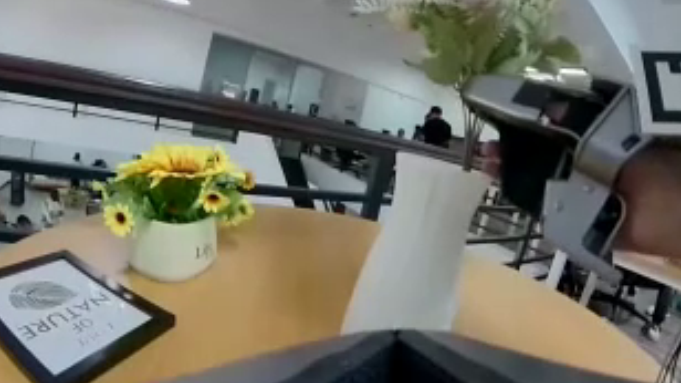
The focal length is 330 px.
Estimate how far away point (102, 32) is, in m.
3.89
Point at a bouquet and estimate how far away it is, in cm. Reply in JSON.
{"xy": [175, 182], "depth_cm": 34.4}
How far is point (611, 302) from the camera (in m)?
2.32
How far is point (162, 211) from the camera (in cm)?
34.6
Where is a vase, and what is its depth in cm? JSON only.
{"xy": [405, 288], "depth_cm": 22.5}
